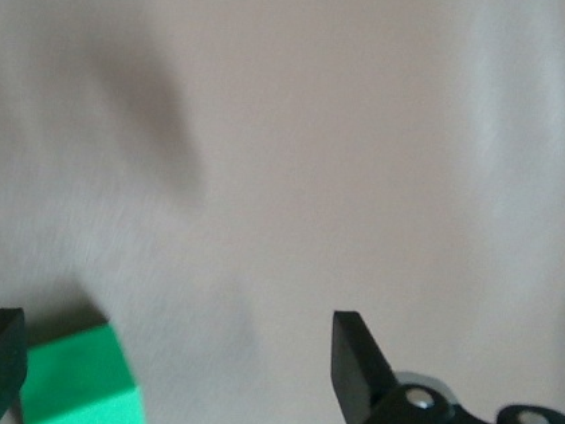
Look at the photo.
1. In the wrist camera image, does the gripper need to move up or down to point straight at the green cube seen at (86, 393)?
Down.
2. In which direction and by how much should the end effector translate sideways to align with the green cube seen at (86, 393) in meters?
0.030 metres to the left.
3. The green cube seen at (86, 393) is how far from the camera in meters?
About 0.163 metres.
